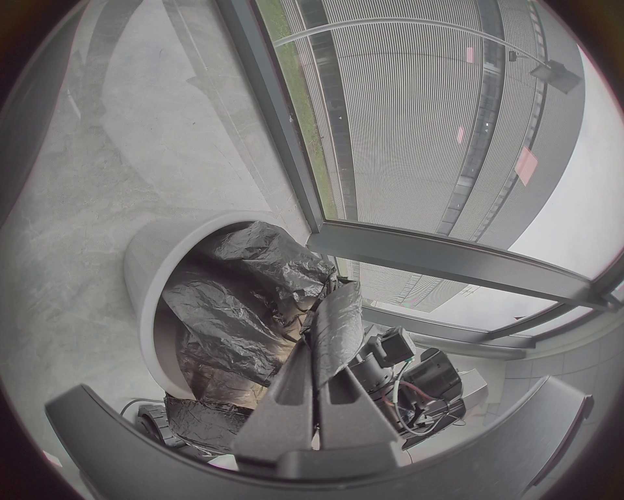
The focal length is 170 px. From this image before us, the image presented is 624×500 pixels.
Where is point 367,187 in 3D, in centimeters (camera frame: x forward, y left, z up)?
(61.4, -21.6, 24.4)

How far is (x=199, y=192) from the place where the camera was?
309 mm

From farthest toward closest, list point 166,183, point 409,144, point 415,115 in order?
point 409,144, point 415,115, point 166,183

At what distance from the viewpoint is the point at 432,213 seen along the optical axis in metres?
0.581

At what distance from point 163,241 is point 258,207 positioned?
28.7cm

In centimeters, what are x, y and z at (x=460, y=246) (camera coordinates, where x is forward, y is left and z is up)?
(60.6, -66.8, 1.8)

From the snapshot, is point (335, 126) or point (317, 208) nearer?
point (335, 126)

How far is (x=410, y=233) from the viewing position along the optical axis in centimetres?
70.5

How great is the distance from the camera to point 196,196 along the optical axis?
0.999ft

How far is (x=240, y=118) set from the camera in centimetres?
34.2

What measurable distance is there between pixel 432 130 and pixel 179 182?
63.6 centimetres

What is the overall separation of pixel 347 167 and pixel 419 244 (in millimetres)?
453

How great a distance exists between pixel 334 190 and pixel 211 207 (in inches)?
19.52

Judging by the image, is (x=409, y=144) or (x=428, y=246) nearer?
(x=409, y=144)

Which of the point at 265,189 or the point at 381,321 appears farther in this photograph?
the point at 381,321

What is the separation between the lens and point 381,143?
0.446m

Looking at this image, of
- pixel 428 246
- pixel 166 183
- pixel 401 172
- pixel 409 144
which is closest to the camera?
pixel 166 183

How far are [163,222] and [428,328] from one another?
7.793ft

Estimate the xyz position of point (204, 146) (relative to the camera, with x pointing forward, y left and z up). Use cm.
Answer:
(28.7, 23.0, 22.4)

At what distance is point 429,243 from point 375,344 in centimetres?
66.8

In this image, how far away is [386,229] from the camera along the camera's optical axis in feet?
2.456

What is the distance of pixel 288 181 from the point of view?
1.945 ft

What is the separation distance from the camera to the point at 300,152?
54.1 centimetres
